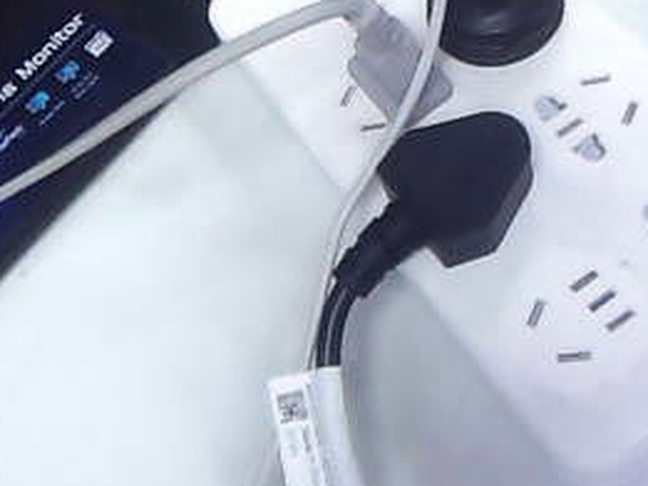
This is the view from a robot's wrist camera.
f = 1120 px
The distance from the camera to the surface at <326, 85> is 33.0 cm.
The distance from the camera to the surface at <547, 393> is 28.0 cm.
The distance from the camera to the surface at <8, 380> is 34.4 cm.
